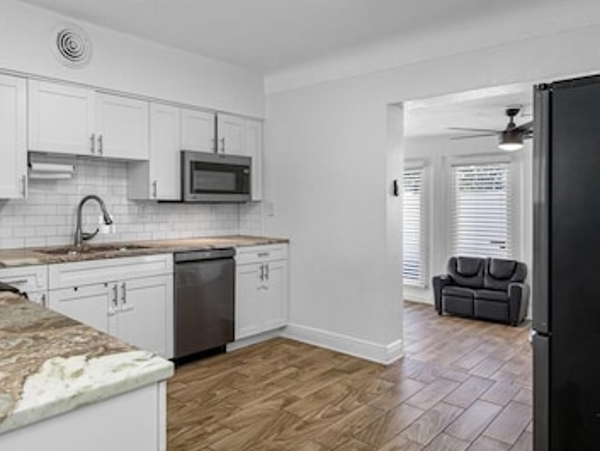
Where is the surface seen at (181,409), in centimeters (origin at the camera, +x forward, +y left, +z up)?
(279, 73, -110)

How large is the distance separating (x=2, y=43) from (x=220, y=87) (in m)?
1.83

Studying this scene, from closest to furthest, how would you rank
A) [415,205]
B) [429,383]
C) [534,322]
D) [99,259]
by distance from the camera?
[534,322]
[99,259]
[429,383]
[415,205]

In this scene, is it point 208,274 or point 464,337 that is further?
point 464,337

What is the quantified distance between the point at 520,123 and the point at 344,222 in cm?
299

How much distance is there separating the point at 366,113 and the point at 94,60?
2.14 metres

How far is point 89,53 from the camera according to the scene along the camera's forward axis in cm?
294

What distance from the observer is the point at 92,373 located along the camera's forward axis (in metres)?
0.86

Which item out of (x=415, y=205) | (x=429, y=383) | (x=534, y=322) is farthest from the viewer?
(x=415, y=205)

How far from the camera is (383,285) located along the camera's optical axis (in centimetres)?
386

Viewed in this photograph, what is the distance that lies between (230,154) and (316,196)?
0.86 m

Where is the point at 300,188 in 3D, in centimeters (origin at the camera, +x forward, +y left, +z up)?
(431, 3, 35)

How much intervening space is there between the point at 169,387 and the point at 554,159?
253cm

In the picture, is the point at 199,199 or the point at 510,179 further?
the point at 510,179

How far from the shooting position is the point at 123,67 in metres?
3.18

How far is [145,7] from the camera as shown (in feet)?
9.00

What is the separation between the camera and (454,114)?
5206 millimetres

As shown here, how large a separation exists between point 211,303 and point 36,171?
1.62 metres

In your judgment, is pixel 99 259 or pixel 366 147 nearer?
pixel 99 259

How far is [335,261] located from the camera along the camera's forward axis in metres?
4.11

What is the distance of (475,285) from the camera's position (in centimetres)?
596

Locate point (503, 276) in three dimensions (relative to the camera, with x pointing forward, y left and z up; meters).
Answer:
(5.98, -2.30, -0.57)

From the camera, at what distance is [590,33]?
2999mm
